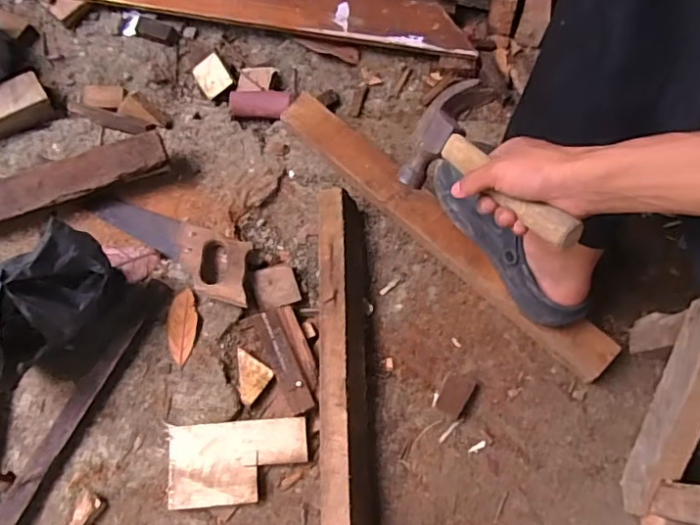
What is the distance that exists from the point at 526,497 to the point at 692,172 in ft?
1.580

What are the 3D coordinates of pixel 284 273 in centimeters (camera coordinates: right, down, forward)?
(-9.4, 1.7, 79.4)

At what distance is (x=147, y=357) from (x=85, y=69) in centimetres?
50.1

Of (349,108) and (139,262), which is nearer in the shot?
(139,262)

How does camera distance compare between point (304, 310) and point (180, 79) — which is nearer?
point (304, 310)

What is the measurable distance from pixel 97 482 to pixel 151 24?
0.700 meters

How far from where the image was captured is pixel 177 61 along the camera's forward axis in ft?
3.074

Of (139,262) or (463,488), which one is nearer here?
(463,488)

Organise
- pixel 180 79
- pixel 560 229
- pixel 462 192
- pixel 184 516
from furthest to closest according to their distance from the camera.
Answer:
1. pixel 180 79
2. pixel 184 516
3. pixel 462 192
4. pixel 560 229

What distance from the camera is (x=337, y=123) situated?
824mm

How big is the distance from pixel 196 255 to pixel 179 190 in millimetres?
125

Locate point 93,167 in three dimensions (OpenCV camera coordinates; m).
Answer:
(-0.364, -0.135, 0.786)

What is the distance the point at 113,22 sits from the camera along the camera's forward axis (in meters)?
0.941

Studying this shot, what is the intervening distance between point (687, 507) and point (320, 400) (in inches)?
16.26

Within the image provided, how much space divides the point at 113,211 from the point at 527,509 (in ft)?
2.330

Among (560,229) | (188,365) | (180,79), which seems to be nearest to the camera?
(560,229)

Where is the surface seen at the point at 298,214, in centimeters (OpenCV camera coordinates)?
(-7.9, -7.2, 83.8)

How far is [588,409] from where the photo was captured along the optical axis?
733 millimetres

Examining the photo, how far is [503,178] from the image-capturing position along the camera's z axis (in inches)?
18.71

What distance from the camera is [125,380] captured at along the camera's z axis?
2.448 ft

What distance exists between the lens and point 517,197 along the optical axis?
1.585 feet

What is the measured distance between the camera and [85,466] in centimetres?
70.9

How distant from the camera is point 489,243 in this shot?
715 millimetres
